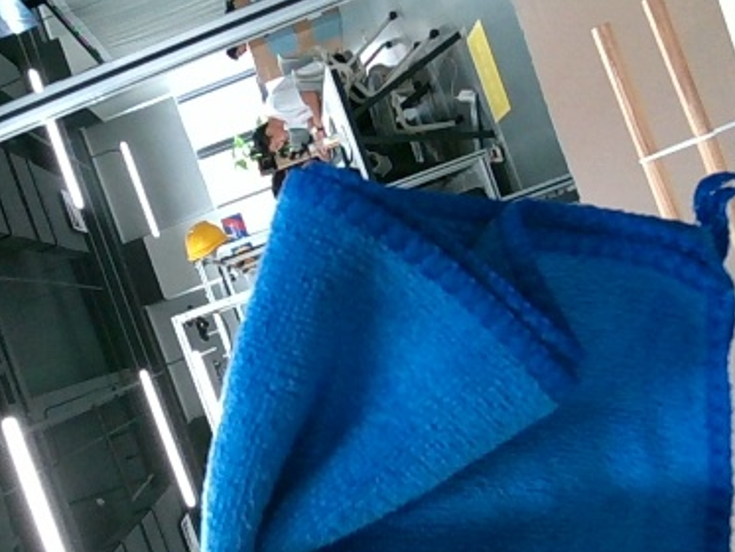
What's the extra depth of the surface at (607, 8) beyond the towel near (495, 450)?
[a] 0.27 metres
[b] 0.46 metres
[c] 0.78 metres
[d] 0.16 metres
c
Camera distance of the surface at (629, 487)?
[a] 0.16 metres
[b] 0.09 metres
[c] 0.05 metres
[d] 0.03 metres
a
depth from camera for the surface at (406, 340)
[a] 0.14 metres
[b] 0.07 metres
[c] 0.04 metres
a
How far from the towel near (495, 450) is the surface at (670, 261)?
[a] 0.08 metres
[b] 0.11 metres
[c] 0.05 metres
c
